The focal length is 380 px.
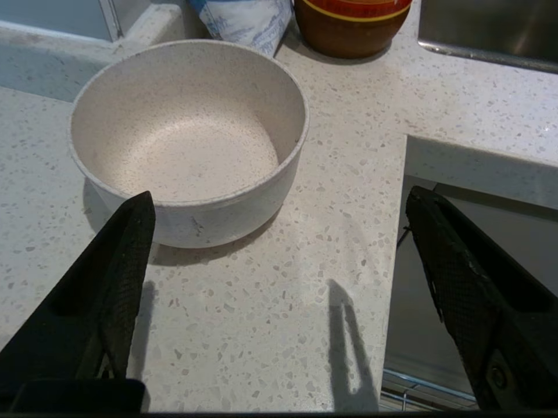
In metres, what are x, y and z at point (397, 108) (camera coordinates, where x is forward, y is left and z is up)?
(0.253, -0.076, 0.065)

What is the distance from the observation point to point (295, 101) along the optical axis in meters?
0.188

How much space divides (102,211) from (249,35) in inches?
5.93

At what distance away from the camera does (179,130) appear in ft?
0.758

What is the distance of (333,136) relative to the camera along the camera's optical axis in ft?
0.786

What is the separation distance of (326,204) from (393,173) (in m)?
0.046

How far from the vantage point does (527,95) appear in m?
0.263

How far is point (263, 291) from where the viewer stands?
181 mm

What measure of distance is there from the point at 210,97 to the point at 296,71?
77 mm

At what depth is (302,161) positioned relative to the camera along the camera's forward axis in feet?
0.746

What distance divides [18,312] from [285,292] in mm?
127

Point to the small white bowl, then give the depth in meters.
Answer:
(190, 140), 0.227 meters

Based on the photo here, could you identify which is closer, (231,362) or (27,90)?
(231,362)

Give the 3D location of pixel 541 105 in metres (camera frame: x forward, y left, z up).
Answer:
(0.258, -0.168, 0.067)

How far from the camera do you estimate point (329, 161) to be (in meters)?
0.228

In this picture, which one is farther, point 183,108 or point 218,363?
point 183,108

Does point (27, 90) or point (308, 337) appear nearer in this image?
point (308, 337)

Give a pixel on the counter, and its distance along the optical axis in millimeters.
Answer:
(239, 324), 172 millimeters

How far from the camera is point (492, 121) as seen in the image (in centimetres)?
24.9
